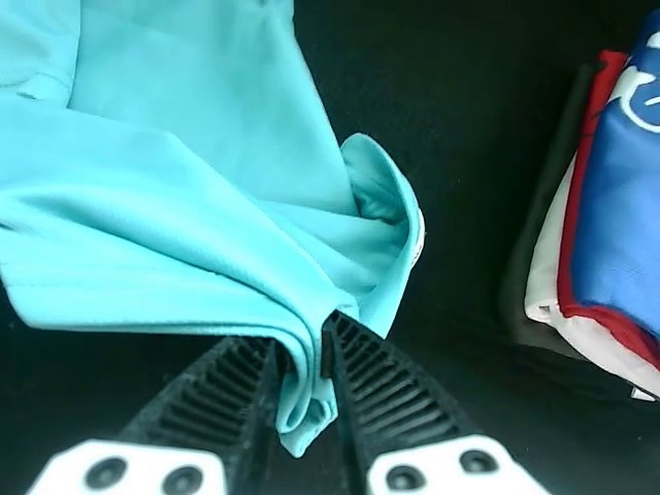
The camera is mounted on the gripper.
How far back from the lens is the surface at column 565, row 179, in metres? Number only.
0.247

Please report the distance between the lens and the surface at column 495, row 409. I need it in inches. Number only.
9.9

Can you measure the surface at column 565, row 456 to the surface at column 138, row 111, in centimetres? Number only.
27.9

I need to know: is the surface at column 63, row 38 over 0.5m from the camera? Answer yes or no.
No.

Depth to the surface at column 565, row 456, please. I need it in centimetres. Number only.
25.7

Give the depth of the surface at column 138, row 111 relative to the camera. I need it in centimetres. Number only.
20.3

